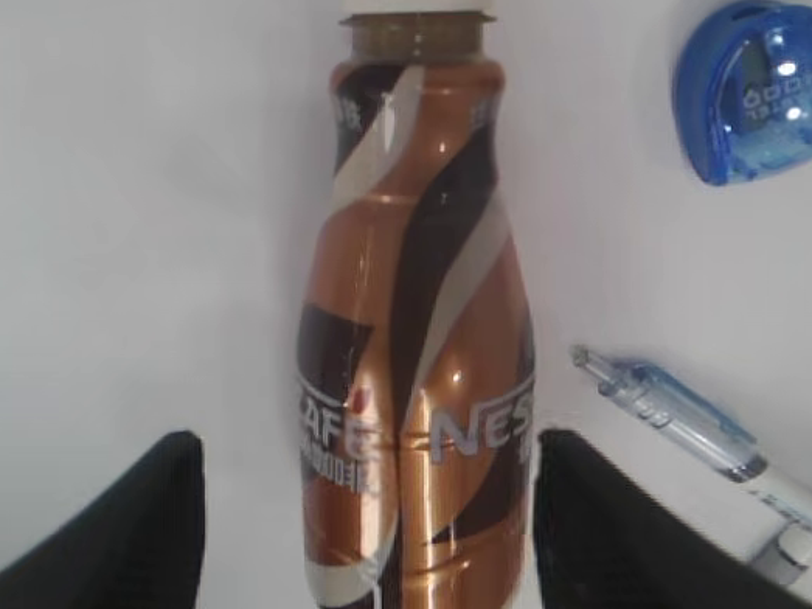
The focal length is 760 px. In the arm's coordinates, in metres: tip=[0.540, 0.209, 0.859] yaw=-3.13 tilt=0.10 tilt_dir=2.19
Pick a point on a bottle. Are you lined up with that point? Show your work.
Bottle: pixel (416, 330)
Spot straight below the gripper: (359, 343)
Gap right in the image ≈ 0.012 m
Gap up in the image ≈ 0.004 m
Image right, in the arm's axes = (cos(yaw), sin(yaw)) = (cos(-3.13), sin(-3.13)) = (-1.000, -0.012)
Image up, in the arm's axes = (-sin(yaw), cos(yaw)) = (0.012, -1.000)
Move = gap right * image right + gap up * image up = 0.012 * (-1.000, -0.012) + 0.004 * (0.012, -1.000) = (-0.012, -0.004) m
Target = tip + move = (0.540, 0.209) + (-0.012, -0.004) = (0.528, 0.205) m
Length of the move = sqrt((-0.012)^2 + (-0.004)^2) = 0.013 m
Lined up (within 0.02 m)? 0.013 < 0.02, so yes
